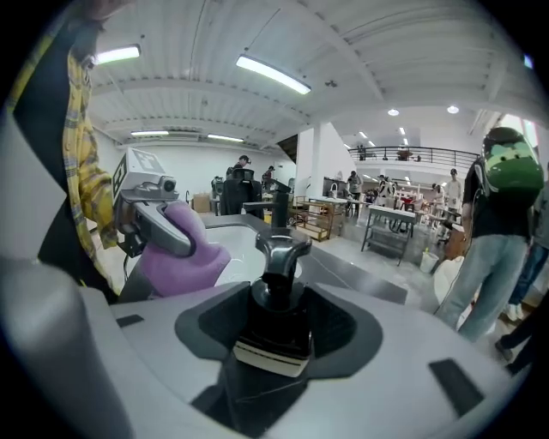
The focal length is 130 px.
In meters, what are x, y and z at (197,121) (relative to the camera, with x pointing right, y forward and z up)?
(-2.329, 2.889, 2.886)

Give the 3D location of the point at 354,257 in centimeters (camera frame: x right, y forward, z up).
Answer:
(120.7, 182.5, -58.8)

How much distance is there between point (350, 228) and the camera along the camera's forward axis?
2.568 m

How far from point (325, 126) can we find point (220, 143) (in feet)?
12.818

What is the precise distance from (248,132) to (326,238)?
161.38 inches

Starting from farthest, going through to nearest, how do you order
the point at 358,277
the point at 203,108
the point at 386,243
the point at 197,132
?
the point at 197,132 > the point at 203,108 > the point at 386,243 > the point at 358,277

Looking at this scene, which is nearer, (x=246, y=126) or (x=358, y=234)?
(x=358, y=234)

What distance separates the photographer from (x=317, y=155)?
2.845 m

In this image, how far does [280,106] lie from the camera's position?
8.044ft

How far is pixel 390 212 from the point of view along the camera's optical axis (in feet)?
5.229

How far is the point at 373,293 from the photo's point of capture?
0.630 feet

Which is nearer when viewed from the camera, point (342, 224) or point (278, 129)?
point (342, 224)

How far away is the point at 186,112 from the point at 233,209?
331.1cm

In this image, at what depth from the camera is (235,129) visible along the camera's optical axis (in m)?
3.601

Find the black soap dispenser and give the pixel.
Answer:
(273, 300)

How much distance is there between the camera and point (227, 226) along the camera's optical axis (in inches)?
21.83

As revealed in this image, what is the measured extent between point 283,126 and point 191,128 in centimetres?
303.9

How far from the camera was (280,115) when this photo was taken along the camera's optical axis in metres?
2.930
